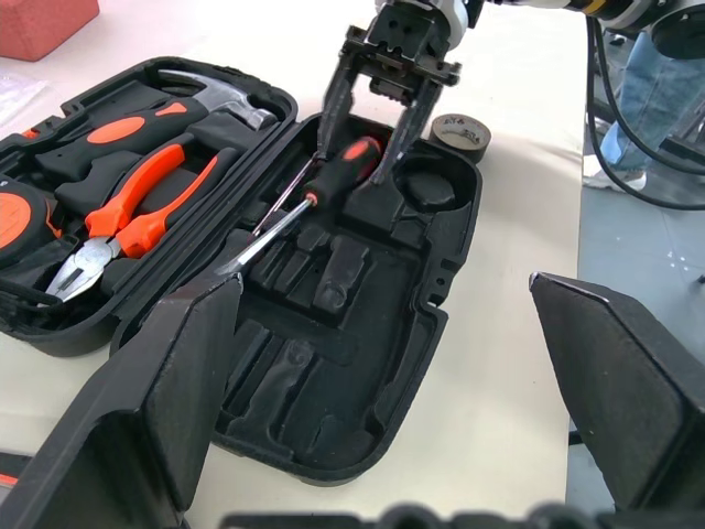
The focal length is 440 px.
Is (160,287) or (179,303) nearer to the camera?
(179,303)

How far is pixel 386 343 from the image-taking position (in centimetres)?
23.2

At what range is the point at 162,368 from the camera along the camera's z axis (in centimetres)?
6.3

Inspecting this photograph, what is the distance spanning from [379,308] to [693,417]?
191 millimetres

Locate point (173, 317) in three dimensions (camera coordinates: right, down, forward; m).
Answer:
(-0.030, 0.009, 0.072)

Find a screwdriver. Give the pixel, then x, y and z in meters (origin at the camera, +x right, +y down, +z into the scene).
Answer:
(337, 176), at (-0.010, -0.060, 0.291)

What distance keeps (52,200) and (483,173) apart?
0.302 metres

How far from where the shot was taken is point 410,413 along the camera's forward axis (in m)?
0.223

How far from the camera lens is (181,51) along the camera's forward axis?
1.364 feet

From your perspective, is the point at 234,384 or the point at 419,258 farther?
the point at 419,258

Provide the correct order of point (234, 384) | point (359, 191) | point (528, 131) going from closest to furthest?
1. point (234, 384)
2. point (359, 191)
3. point (528, 131)

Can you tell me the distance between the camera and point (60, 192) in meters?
0.256

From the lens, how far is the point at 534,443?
0.730 feet

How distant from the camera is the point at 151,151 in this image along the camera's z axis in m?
0.293

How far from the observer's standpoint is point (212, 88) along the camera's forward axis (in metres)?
0.339

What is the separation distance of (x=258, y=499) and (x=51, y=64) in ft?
1.330

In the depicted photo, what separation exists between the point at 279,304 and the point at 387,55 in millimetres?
164

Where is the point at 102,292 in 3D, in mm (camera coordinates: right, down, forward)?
(-130, 14, 224)

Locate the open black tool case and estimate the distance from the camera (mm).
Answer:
(365,364), 222 mm
